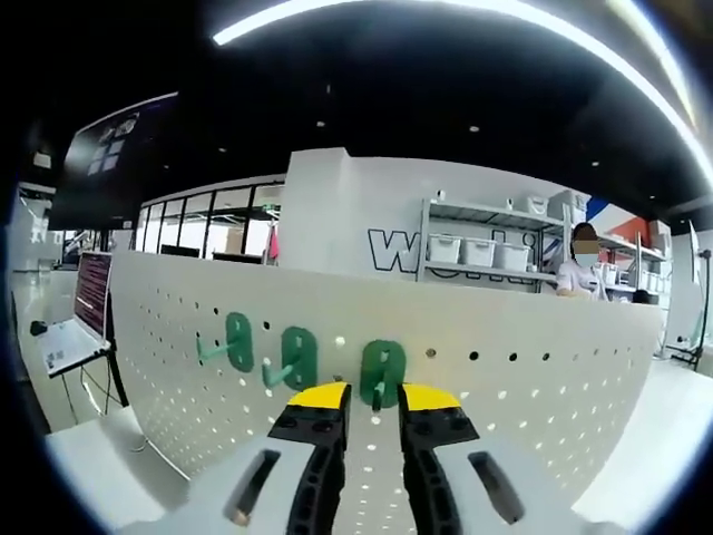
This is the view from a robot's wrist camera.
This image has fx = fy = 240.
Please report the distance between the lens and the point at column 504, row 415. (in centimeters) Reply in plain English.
The point at column 504, row 415 is at a depth of 11.5 cm.
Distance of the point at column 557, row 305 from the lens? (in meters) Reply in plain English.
The estimated depth of the point at column 557, row 305 from the camera is 0.110 m.
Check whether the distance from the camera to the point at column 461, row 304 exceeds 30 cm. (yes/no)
no
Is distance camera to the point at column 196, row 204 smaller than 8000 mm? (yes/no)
yes
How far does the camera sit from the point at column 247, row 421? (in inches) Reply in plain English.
The distance between the lens and the point at column 247, row 421 is 5.8 in.
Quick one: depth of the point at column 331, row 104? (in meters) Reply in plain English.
The point at column 331, row 104 lies at roughly 1.860 m from the camera.
